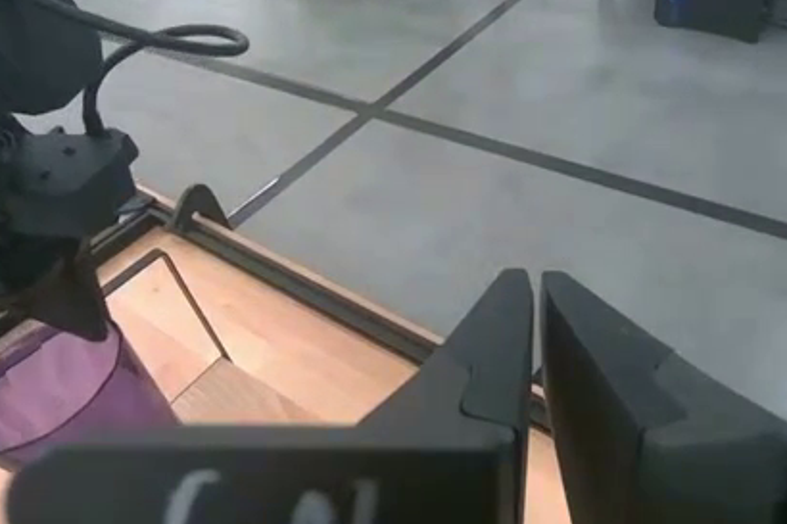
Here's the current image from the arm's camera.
Input: How far forward until the jaws are level with the purple tumbler?
Output: 21.9 cm
Input: The purple tumbler — how much sideways and how much up or down to line up?
Output: left by 26.3 cm, down by 18.6 cm
